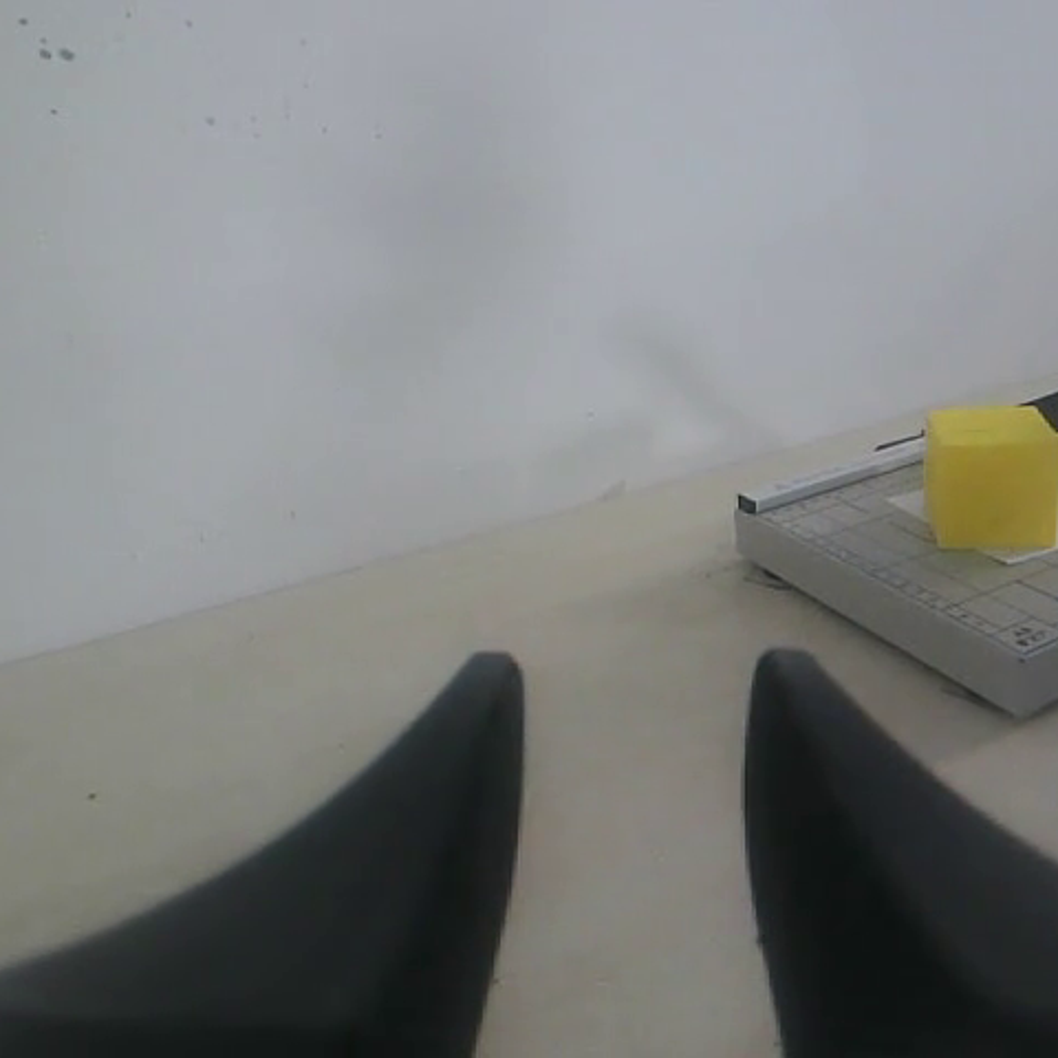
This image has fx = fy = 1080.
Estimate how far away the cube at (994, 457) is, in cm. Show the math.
Actual size: about 7.8 cm
Edges: (994, 408), (994, 547)
Size in the image = 547 - 408 = 139 px
Distance from the camera = focal length * actual size / size in the image = 1080 * 7.8 / 139 = 60.6 cm
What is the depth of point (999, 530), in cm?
58.3
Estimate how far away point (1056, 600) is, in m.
0.532
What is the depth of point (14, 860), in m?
0.471
